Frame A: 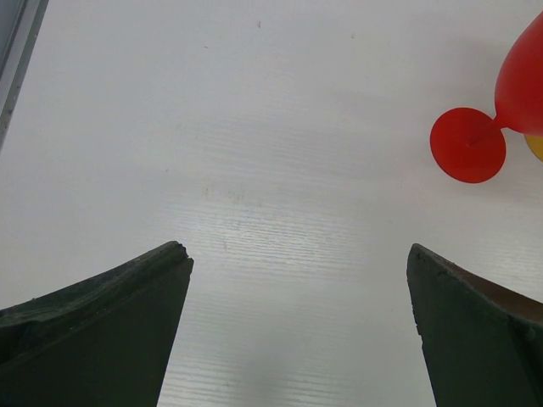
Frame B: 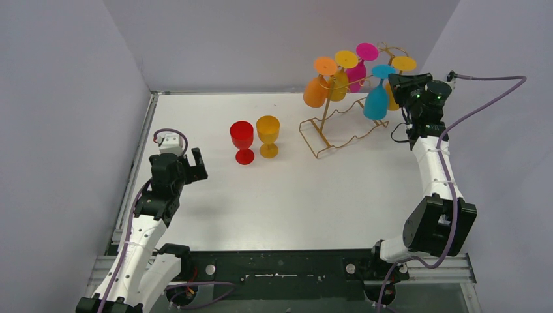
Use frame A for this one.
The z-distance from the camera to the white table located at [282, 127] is 33.9 centimetres.
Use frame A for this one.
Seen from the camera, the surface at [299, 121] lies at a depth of 34.0 centimetres.
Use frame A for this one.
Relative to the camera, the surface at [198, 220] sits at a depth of 32.2 centimetres.
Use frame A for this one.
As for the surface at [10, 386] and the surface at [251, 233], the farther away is the surface at [251, 233].
